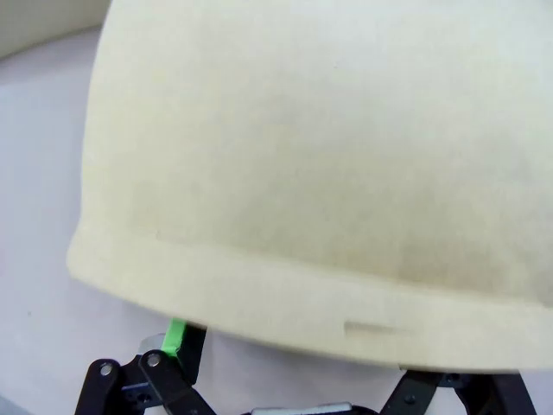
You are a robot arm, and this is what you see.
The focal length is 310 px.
From the camera, how far is the spot at <491, 58>? Answer: Close to 8.7cm.
I'd like the distance from the camera to the spot at <59, 65>. Answer: It's about 18.8cm away.
How much distance separates the camera from the spot at <528, 284>? Answer: About 9.3cm from the camera.
How much larger is the depth of the spot at <39, 218> than that of the spot at <123, 143>? Answer: The gap is 6.0cm.
Camera-to-spot at <116, 132> range? Answer: Its depth is about 10.6cm.
Checking: how far is the spot at <238, 250> from my camera right now? Answer: Close to 10.6cm.
